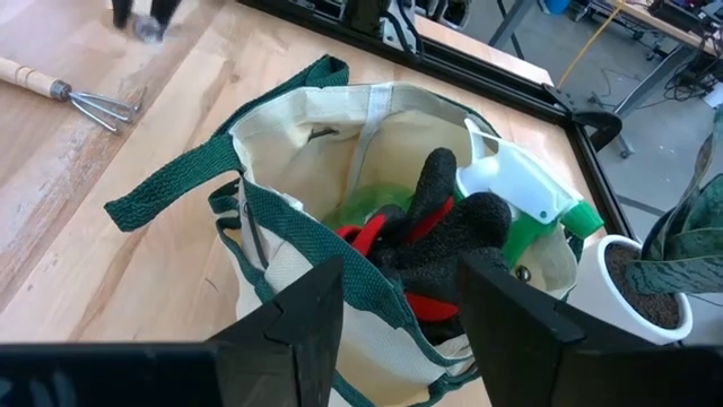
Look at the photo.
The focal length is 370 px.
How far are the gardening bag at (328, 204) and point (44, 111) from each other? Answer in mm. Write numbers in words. two hundred forty-six millimetres
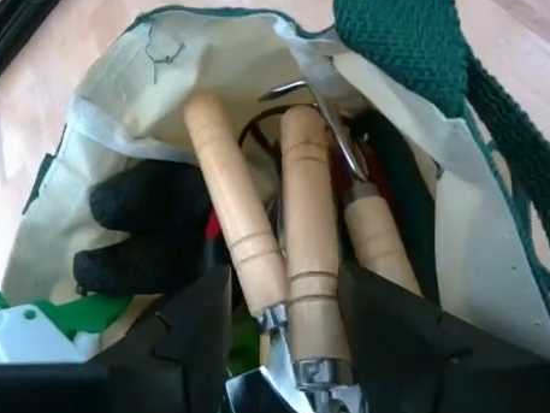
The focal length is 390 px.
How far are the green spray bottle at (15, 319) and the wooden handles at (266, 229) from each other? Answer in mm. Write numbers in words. eighty-two millimetres
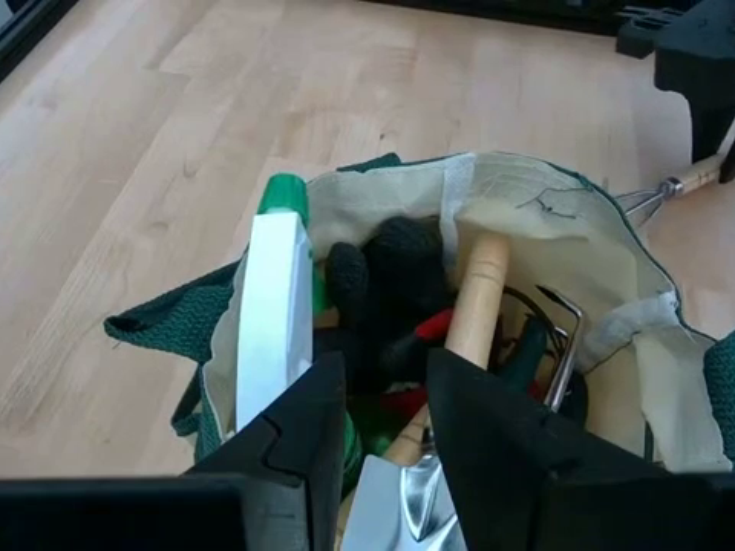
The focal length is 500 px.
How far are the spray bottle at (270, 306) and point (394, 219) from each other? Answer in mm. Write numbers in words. seventy-eight millimetres
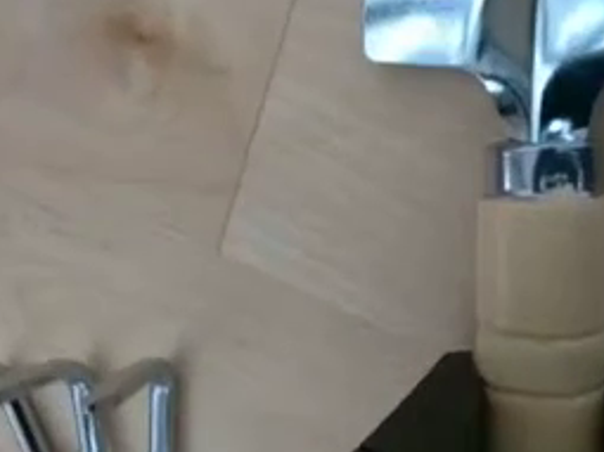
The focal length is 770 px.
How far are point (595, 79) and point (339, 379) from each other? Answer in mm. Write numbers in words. fifty-nine millimetres
